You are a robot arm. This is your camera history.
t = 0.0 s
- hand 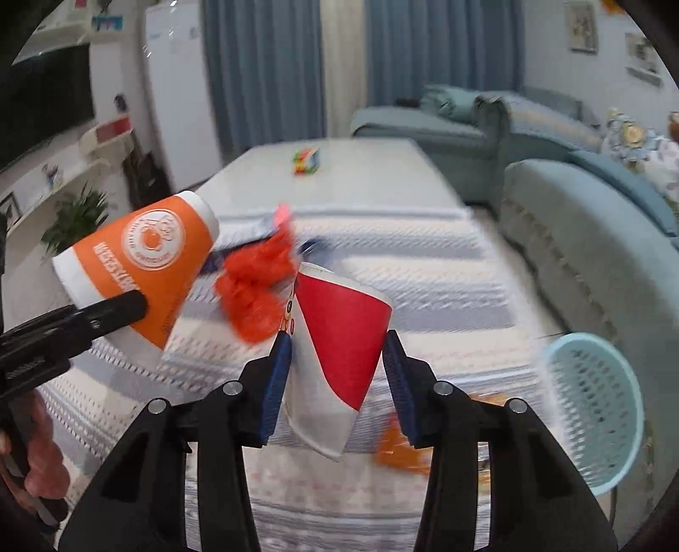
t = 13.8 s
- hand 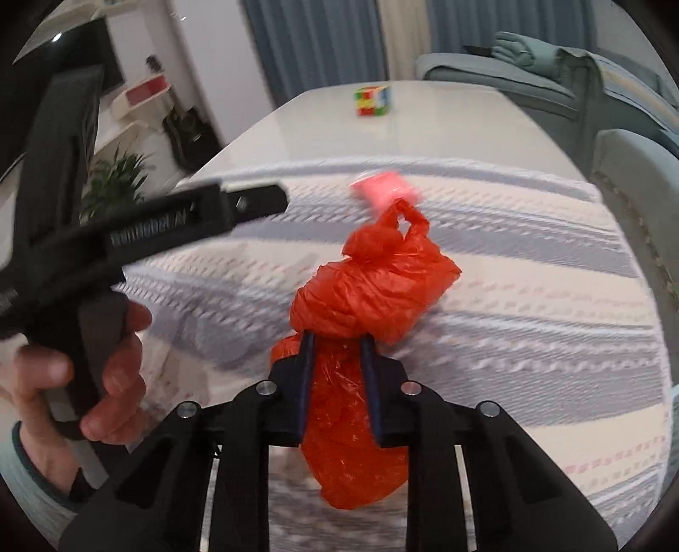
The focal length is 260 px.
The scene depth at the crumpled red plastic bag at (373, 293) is 11.5 centimetres.
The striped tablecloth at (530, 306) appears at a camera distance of 14.5 centimetres.
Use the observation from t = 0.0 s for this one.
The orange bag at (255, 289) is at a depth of 28.5 centimetres.
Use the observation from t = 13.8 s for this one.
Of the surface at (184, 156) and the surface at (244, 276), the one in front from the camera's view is the surface at (244, 276).
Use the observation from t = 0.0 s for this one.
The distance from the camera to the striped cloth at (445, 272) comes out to 32.5 centimetres.
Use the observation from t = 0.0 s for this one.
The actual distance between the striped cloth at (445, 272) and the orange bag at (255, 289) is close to 24.0 centimetres.
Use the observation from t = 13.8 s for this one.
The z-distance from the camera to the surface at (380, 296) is 11.5 centimetres.
